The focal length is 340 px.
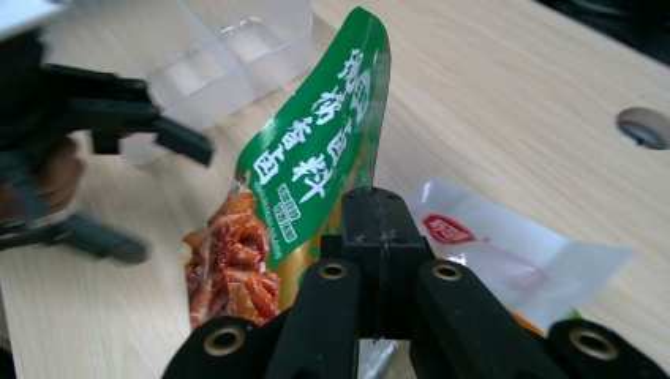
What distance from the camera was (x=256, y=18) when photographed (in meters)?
0.420

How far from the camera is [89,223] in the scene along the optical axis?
174mm

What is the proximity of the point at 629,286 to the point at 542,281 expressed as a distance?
105mm

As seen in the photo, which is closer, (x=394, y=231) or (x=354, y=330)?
(x=354, y=330)

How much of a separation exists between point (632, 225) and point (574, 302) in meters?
0.146

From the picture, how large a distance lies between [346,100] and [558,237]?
0.151 meters

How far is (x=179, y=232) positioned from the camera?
0.286 m

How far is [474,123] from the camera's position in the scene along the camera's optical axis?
0.318 m

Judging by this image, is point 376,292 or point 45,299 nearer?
point 376,292

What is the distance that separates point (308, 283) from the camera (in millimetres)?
66

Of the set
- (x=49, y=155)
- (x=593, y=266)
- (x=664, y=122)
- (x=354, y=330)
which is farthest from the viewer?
(x=664, y=122)

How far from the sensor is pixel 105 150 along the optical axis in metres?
0.224

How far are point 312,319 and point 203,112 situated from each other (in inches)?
11.82

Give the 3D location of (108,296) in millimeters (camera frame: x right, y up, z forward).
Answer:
(-175, -82, 263)

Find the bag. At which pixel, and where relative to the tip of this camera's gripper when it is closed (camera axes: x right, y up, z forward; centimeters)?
(316, 158), offset (-1.6, 2.0, 3.5)

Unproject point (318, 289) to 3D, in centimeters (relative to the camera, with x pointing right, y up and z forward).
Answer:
(-0.3, -1.9, 6.4)

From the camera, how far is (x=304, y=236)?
0.138m

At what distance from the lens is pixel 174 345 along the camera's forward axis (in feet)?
0.788
